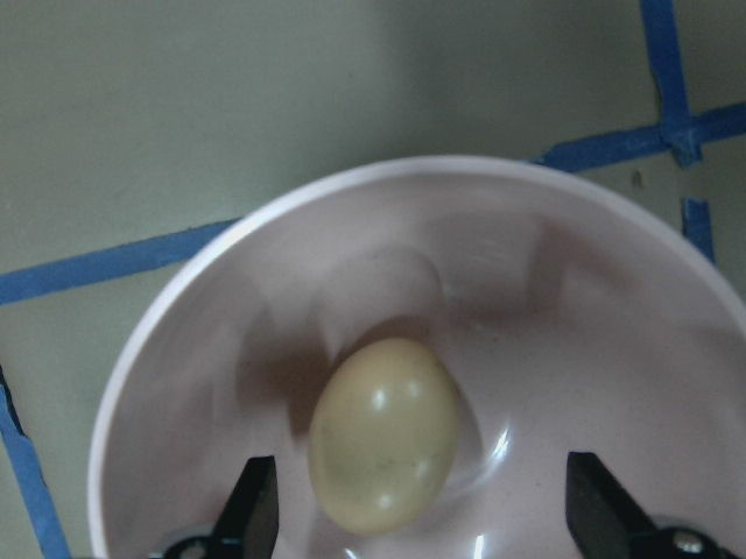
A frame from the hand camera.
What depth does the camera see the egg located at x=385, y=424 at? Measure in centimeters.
Approximately 14.8 cm

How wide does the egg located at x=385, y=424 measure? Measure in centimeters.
Approximately 4.3 cm

